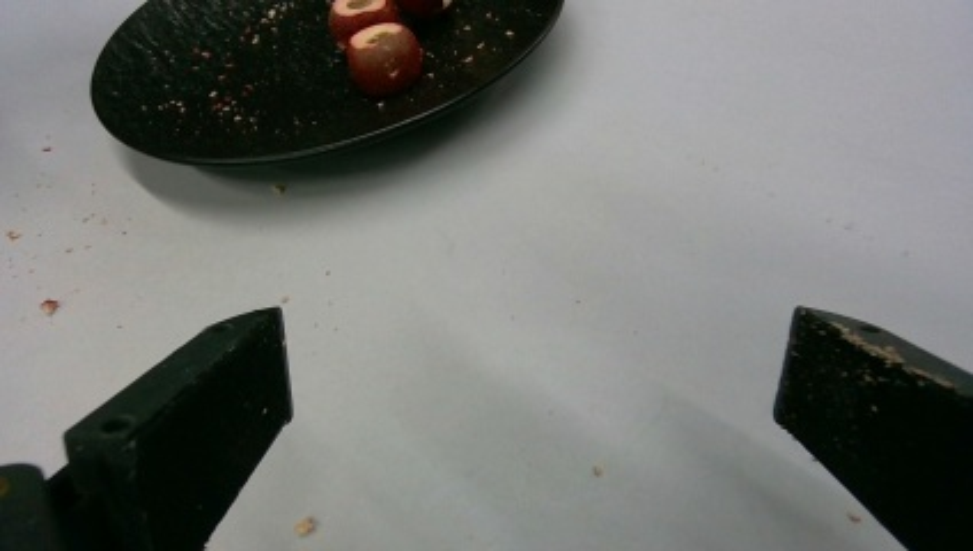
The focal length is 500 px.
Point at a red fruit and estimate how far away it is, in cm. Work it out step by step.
Location: (384, 51)
Edge pixels: (349, 59), (421, 59)
Size in the image = 421 - 349 = 72 px
Actual size ≈ 2.6 cm
Depth = focal length · actual size / size in the image = 500 · 2.6 / 72 = 18.1 cm
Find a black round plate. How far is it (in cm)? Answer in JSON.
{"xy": [223, 88], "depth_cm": 21.3}
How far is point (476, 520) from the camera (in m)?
0.113
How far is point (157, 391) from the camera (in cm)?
6.3
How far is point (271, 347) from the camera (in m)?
0.084
